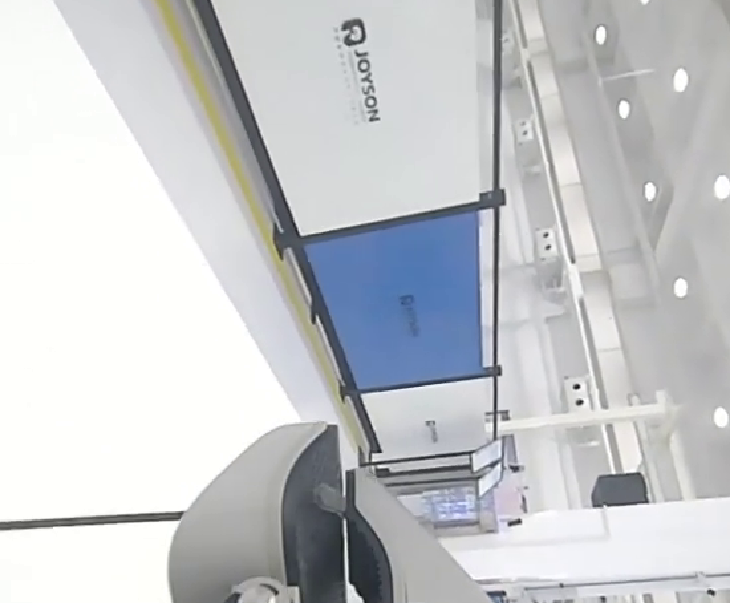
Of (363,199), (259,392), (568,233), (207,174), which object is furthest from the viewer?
(568,233)

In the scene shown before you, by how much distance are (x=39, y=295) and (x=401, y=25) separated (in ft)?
6.98

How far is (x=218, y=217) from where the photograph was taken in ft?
7.19

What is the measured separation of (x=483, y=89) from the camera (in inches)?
92.97

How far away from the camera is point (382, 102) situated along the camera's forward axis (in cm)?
241.1

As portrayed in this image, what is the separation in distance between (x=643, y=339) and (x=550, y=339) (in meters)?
0.82

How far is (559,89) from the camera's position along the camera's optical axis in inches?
272.53

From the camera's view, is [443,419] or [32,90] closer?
[32,90]

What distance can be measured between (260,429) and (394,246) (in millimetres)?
2251

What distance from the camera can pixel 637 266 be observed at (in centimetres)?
610.7

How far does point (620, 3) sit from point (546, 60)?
2.630 ft

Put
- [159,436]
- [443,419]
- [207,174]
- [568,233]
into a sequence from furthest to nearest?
[568,233]
[443,419]
[207,174]
[159,436]

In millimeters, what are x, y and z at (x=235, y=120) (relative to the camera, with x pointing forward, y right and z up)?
(2537, -499, 654)

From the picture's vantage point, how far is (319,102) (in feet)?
7.97

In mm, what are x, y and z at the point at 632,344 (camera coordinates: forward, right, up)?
(5795, 2511, -437)

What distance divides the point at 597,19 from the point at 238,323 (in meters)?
7.34

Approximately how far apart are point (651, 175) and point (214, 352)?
6301mm

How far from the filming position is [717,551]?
11.128ft

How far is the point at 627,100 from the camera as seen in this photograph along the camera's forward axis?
659.1cm

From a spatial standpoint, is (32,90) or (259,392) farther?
(259,392)

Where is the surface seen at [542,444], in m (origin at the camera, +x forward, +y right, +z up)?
(5.514, 1.675, -1.336)

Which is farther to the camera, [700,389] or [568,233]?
[568,233]

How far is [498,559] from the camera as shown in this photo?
3.74 metres
